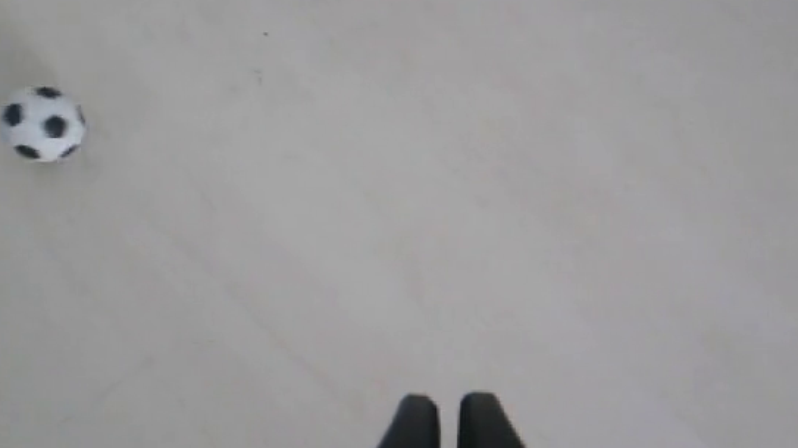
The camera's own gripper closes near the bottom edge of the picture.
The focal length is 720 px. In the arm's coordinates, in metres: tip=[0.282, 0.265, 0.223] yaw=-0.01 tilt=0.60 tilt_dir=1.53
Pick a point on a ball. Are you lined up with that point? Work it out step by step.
Ball: at (43, 125)
Where the gripper would land, going straight down: (430, 434)
Error right in the picture ~ -0.198 m
Error up in the picture ~ 0.147 m
Picture right, in the arm's axes = (cos(yaw), sin(yaw)) = (cos(-0.01), sin(-0.01)) = (1.000, -0.010)
Picture up, in the arm's axes = (-sin(yaw), cos(yaw)) = (0.010, 1.000)
Move = error right * picture right + error up * picture up = -0.198 * (1.000, -0.010) + 0.147 * (0.010, 1.000) = (-0.197, 0.149) m
New position = tip + move = (0.282, 0.265) + (-0.197, 0.149) = (0.085, 0.414) m
Distance to move = sqrt((-0.197)**2 + 0.149**2) = 0.247 m
Lined up (within 0.02 m)? 0.247 >= 0.02, so no
